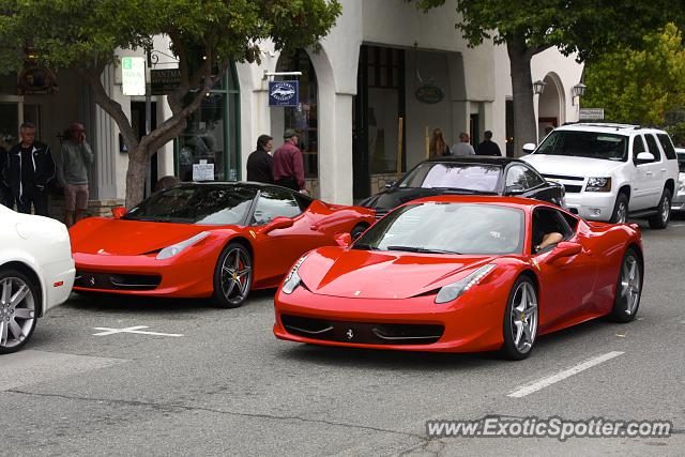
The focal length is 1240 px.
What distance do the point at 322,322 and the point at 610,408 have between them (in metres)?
2.36

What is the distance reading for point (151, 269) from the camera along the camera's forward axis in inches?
466

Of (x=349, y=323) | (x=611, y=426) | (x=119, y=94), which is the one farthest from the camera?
(x=119, y=94)

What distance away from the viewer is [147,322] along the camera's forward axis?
11.6 metres

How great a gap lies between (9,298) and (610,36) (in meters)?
19.1

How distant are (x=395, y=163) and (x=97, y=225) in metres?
21.2

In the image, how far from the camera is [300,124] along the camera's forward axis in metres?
28.4

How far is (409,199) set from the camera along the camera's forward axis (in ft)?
55.7

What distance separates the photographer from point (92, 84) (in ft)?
55.9

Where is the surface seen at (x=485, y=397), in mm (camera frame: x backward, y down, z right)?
(-8055, 1099, 929)

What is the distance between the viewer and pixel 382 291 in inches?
357

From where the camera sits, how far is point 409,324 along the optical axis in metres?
8.88

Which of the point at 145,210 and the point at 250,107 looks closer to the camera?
the point at 145,210

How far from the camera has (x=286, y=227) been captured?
13.3m

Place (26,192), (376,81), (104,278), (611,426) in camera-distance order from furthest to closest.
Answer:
(376,81), (26,192), (104,278), (611,426)

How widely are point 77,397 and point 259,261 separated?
4912 mm

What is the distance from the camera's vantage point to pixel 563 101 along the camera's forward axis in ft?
138

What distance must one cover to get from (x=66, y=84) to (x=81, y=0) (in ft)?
20.6

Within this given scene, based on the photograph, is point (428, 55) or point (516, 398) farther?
point (428, 55)

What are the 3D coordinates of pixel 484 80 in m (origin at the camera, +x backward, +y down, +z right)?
(-34.34, -4.09, 3.93)

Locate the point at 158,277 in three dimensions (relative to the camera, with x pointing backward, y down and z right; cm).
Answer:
(-1187, 47, -176)

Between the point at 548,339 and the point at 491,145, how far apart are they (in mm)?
17368
